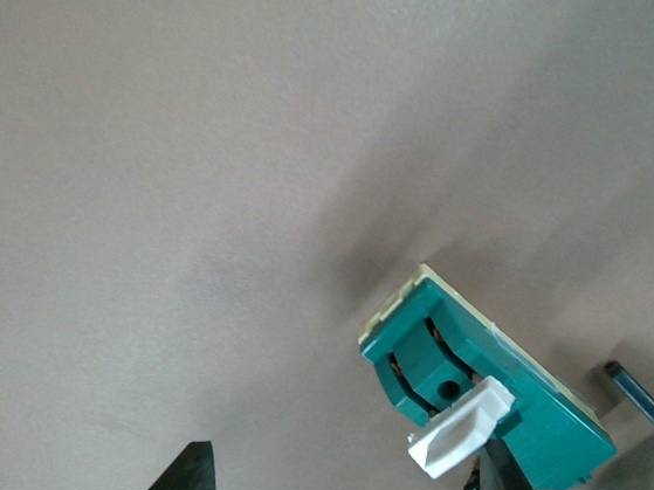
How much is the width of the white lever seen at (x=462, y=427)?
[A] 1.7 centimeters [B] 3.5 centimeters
A
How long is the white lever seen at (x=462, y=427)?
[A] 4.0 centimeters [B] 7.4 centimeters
A
